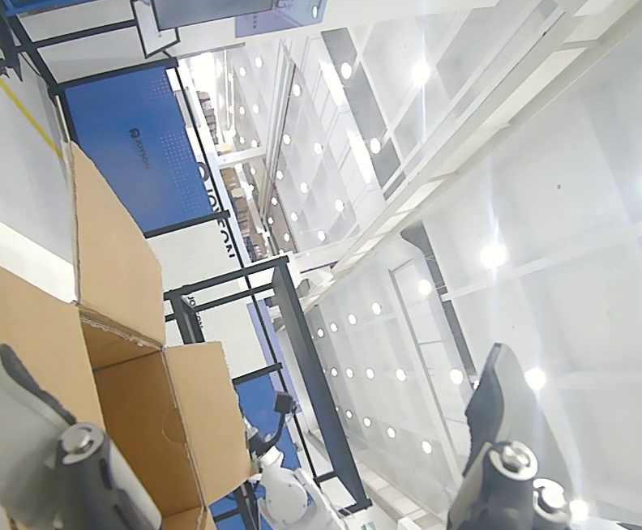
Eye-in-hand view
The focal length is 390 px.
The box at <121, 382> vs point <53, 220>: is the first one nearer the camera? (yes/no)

Yes.

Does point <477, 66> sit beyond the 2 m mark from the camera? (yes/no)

Yes.

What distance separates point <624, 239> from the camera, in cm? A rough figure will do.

431 cm.

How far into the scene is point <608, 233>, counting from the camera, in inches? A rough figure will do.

175 in.

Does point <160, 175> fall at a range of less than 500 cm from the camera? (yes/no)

Yes.

